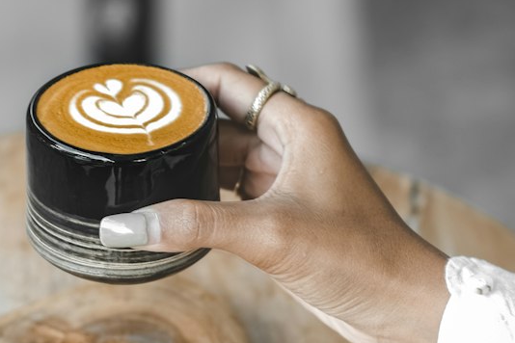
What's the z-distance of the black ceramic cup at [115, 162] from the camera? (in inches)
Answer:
39.0 inches.
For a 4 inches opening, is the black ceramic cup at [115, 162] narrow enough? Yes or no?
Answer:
Yes.
